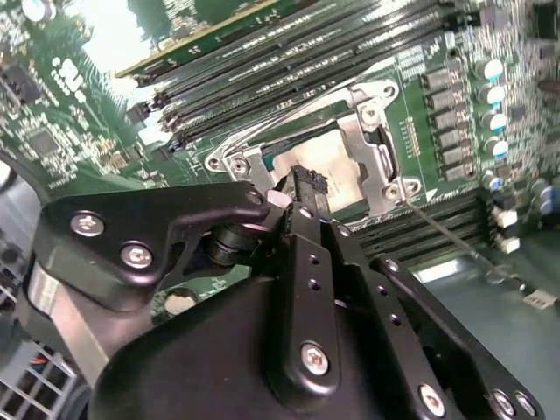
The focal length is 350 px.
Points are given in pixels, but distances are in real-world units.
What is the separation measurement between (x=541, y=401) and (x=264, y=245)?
0.466 feet

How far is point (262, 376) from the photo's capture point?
62 mm

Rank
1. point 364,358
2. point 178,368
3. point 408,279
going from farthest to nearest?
point 408,279, point 364,358, point 178,368

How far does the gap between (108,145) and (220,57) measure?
0.243 ft

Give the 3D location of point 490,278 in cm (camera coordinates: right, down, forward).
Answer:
(12.4, 4.1, 20.2)

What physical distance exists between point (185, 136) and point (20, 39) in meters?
0.080

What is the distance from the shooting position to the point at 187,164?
0.599 feet

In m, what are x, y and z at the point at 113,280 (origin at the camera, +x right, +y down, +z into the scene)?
(-0.030, 0.013, 0.063)

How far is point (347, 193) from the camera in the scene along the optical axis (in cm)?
18.5

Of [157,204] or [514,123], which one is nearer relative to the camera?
[157,204]

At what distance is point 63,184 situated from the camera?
0.612 feet

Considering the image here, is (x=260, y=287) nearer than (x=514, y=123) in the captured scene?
Yes

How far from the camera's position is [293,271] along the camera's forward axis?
0.083 metres

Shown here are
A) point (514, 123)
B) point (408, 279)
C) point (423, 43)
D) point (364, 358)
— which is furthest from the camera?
point (514, 123)

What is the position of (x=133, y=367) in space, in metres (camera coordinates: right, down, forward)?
(-0.022, 0.024, 0.053)

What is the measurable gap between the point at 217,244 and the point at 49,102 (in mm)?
124

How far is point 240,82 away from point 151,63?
1.69 inches

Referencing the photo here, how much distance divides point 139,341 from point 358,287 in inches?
2.31

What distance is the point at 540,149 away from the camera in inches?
7.22

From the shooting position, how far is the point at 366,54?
0.156m

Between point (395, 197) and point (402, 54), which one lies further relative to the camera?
point (395, 197)

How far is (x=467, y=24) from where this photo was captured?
0.457 feet

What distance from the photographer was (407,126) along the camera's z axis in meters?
0.175
